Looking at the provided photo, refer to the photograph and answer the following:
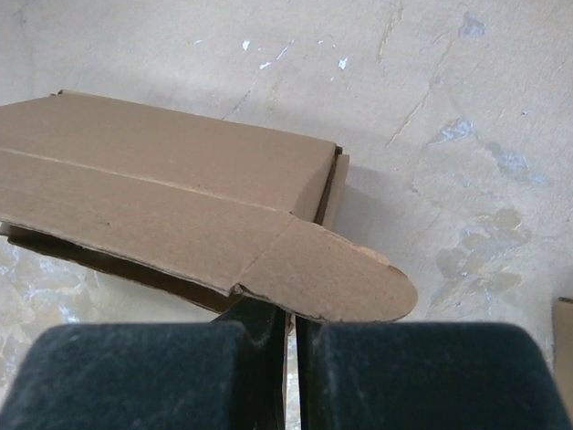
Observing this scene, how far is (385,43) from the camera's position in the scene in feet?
0.784

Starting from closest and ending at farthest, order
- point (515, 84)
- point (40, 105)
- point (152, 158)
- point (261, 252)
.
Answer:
point (261, 252) → point (152, 158) → point (40, 105) → point (515, 84)

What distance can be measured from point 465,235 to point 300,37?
0.565 feet

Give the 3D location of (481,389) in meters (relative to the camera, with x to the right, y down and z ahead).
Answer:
(0.017, 0.015, 0.030)

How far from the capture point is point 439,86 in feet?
0.753

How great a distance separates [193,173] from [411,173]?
0.469 ft

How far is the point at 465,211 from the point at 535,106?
7.8cm

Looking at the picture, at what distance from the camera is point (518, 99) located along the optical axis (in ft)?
0.721

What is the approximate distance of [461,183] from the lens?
0.220 meters

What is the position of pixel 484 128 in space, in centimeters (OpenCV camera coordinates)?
(12.5, -5.4, 22.2)

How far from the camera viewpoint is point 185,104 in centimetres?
26.0

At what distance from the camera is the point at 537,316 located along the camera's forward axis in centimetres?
20.4

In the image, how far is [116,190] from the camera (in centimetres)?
12.4

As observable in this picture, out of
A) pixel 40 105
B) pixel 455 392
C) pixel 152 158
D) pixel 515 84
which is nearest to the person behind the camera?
pixel 455 392

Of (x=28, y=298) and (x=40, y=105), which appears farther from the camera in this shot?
(x=28, y=298)

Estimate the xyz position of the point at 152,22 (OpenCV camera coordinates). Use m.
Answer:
(-0.101, -0.146, 0.273)

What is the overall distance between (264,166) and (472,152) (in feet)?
0.462

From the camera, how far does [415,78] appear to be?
0.764ft

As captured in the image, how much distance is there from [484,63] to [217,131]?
0.573 feet

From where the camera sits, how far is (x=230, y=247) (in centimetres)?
10.3

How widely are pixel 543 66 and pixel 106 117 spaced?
0.857ft

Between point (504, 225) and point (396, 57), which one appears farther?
point (396, 57)
